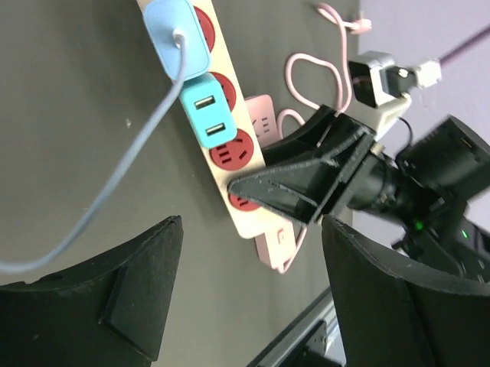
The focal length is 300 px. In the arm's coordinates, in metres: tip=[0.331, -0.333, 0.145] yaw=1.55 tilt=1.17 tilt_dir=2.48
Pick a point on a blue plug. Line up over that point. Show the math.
Blue plug: pixel (178, 34)
Going straight down, the gripper lands at: (116, 205)
Gap right in the image ≈ -0.014 m, after correcting for the viewing angle (in raw pixels, the point is right of the landing spot)
Gap up in the image ≈ 0.097 m
Image right, in the arm's axes = (cos(yaw), sin(yaw)) = (cos(1.55), sin(1.55)) = (0.021, 1.000)
Image up, in the arm's axes = (-sin(yaw), cos(yaw)) = (-1.000, 0.021)
Move = gap right * image right + gap up * image up = -0.014 * (0.021, 1.000) + 0.097 * (-1.000, 0.021) = (-0.097, -0.012) m
Goal = tip + move = (0.331, -0.333) + (-0.097, -0.012) = (0.234, -0.345) m
Distance to move = sqrt((-0.097)^2 + (-0.012)^2) = 0.098 m
Lined up to begin with (within 0.02 m)? 0.098 >= 0.02, so no
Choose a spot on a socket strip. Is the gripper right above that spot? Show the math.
Socket strip: pixel (257, 223)
Going straight down, the gripper lands at: (116, 205)
Gap right in the image ≈ 0.111 m
Gap up in the image ≈ -0.025 m
Image right, in the arm's axes = (cos(yaw), sin(yaw)) = (cos(1.55), sin(1.55)) = (0.021, 1.000)
Image up, in the arm's axes = (-sin(yaw), cos(yaw)) = (-1.000, 0.021)
Move = gap right * image right + gap up * image up = 0.111 * (0.021, 1.000) + (-0.025) * (-1.000, 0.021) = (0.027, 0.110) m
Goal = tip + move = (0.331, -0.333) + (0.027, 0.110) = (0.358, -0.223) m
Distance to move = sqrt(0.027^2 + 0.110^2) = 0.113 m
Lined up (within 0.02 m)? 0.113 >= 0.02, so no
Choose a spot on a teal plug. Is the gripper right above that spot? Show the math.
Teal plug: pixel (208, 114)
Going straight down, the gripper lands at: (116, 205)
Gap right in the image ≈ 0.013 m
Gap up in the image ≈ 0.059 m
Image right, in the arm's axes = (cos(yaw), sin(yaw)) = (cos(1.55), sin(1.55)) = (0.021, 1.000)
Image up, in the arm's axes = (-sin(yaw), cos(yaw)) = (-1.000, 0.021)
Move = gap right * image right + gap up * image up = 0.013 * (0.021, 1.000) + 0.059 * (-1.000, 0.021) = (-0.059, 0.014) m
Goal = tip + move = (0.331, -0.333) + (-0.059, 0.014) = (0.272, -0.319) m
Distance to move = sqrt((-0.059)^2 + 0.014^2) = 0.061 m
Lined up (within 0.02 m)? 0.061 >= 0.02, so no
